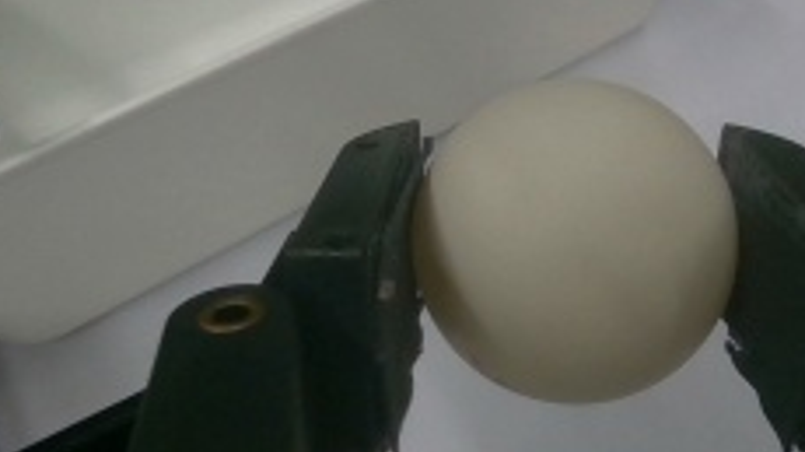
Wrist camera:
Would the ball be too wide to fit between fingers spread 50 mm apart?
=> no
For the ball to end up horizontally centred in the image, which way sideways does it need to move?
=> left
